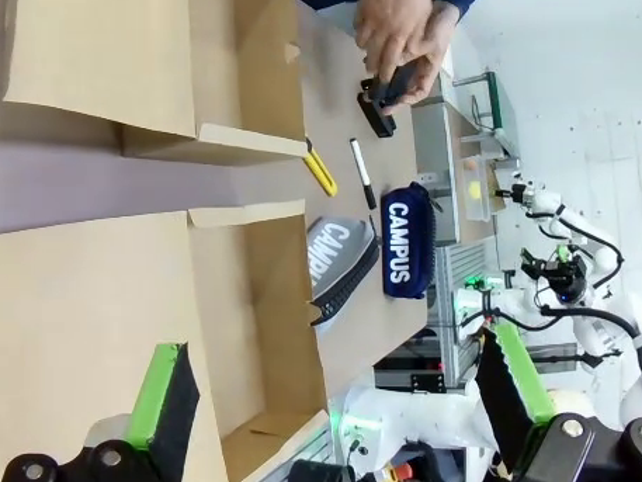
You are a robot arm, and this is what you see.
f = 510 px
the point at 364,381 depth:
1126 millimeters.
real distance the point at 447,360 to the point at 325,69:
1618 millimeters.
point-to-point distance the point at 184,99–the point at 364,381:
895 millimeters.
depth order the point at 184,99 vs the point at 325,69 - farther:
The point at 325,69.
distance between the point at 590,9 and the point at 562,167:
1090 millimeters.
